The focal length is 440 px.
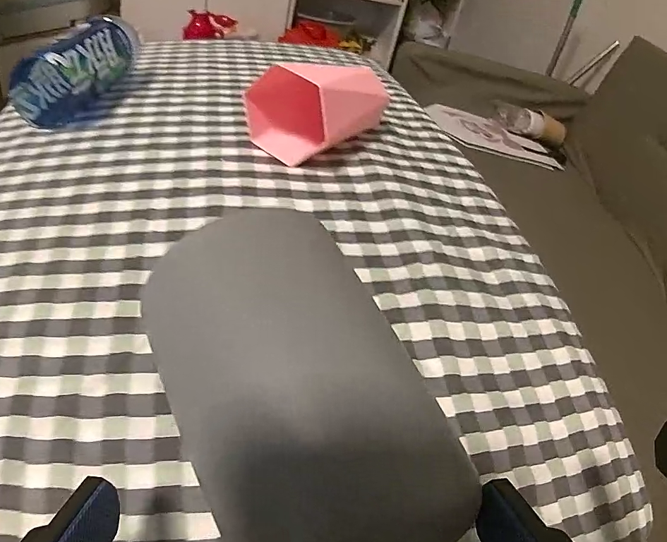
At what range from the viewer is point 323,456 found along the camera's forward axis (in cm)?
9.0

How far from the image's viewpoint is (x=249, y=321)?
10.8 centimetres

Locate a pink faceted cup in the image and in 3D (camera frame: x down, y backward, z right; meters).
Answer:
[317,111], at (-0.103, -0.264, -0.009)

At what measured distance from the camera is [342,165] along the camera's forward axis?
291 millimetres

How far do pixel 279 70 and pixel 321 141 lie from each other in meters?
0.055

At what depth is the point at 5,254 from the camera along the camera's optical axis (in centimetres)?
18.0

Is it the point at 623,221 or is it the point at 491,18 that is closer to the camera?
the point at 623,221

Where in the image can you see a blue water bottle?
(77,68)

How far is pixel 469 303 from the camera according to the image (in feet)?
0.719

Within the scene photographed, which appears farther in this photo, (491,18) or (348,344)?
(491,18)

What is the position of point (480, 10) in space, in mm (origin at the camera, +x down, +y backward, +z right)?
(-1243, -1685, 690)

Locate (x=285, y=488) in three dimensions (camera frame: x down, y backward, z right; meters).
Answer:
(0.048, -0.087, -0.010)

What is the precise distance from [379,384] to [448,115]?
1005 mm

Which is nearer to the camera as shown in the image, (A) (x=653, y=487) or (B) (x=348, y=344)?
(B) (x=348, y=344)

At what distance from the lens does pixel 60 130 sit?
0.897 feet

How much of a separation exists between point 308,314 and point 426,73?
1.036 m

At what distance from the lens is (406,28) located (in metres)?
1.941

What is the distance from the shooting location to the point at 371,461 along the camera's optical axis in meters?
0.090

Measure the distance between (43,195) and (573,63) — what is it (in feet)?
4.993

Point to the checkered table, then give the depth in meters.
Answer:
[30, 312], 0.160 meters
